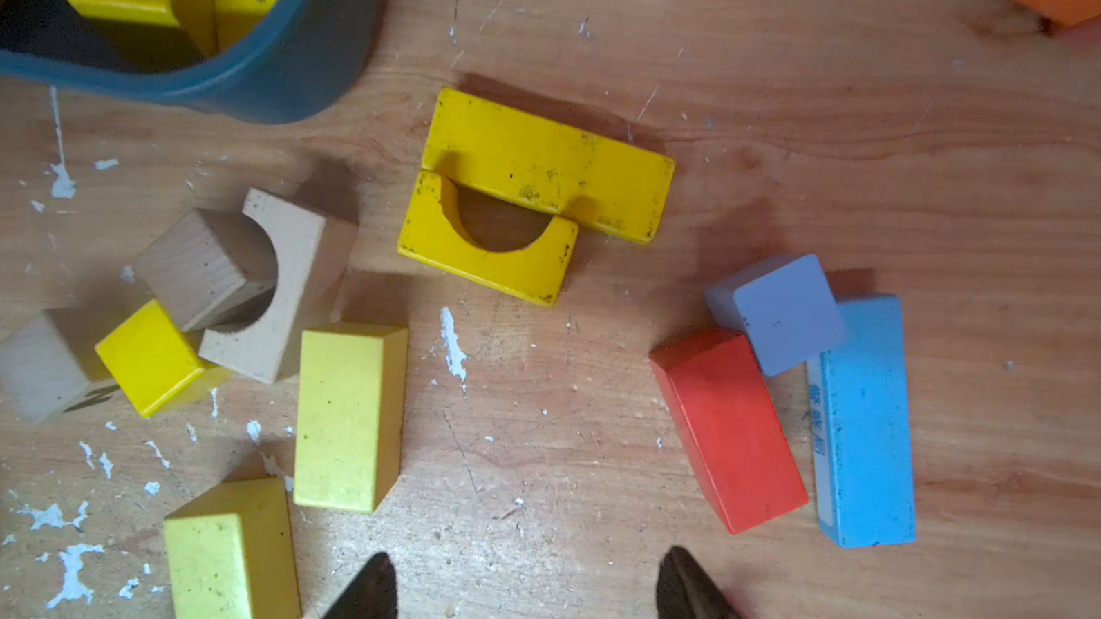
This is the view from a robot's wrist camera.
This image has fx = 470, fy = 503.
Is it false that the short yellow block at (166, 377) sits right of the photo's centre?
yes
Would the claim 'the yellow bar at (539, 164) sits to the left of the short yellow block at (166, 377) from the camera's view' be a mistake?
yes
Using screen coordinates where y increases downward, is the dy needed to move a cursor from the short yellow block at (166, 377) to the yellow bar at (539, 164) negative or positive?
negative
